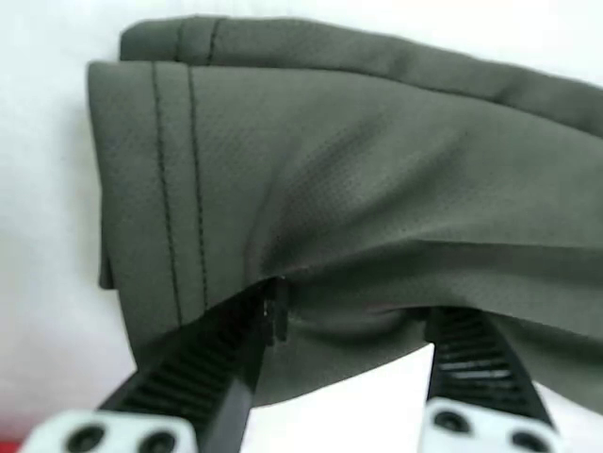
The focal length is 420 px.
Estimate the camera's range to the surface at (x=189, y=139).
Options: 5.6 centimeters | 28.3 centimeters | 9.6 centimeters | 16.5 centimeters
9.6 centimeters
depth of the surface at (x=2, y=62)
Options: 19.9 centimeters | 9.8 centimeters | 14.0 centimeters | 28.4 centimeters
9.8 centimeters
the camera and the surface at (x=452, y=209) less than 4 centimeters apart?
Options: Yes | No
No
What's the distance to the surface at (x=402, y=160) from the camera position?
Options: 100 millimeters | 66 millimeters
100 millimeters
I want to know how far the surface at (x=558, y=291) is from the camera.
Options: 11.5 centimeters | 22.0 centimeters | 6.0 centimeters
11.5 centimeters
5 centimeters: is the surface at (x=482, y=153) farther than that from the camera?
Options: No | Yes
Yes
